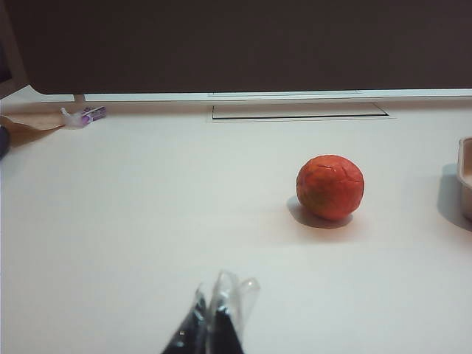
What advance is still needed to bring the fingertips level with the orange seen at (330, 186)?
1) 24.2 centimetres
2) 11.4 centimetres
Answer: 1) 24.2 centimetres
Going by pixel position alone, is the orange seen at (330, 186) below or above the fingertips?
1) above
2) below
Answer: 1) above
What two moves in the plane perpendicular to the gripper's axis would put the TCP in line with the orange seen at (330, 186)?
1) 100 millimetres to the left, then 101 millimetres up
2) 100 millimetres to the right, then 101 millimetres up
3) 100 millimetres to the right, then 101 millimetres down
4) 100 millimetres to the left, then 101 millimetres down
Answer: 3) 100 millimetres to the right, then 101 millimetres down
